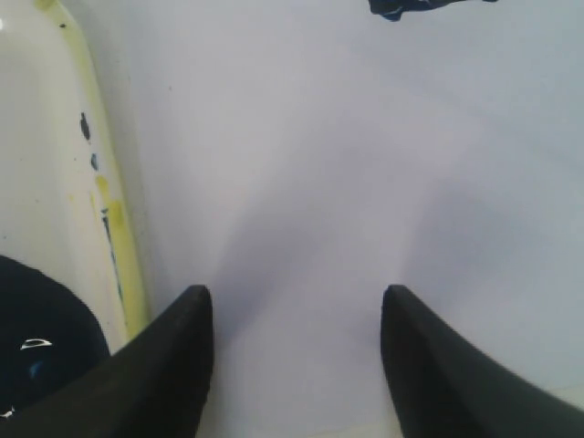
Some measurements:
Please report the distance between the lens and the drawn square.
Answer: drawn square not found
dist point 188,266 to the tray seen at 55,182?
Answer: 47 millimeters
